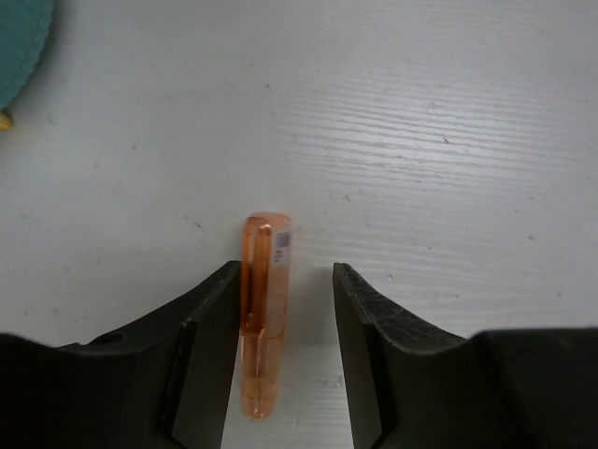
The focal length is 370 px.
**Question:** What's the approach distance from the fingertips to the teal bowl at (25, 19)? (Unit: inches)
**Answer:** 2.4

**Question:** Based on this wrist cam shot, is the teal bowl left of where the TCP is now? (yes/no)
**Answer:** yes

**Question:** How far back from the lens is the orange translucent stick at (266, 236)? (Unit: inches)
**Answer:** 5.6

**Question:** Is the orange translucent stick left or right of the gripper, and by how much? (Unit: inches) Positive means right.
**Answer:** -0.3

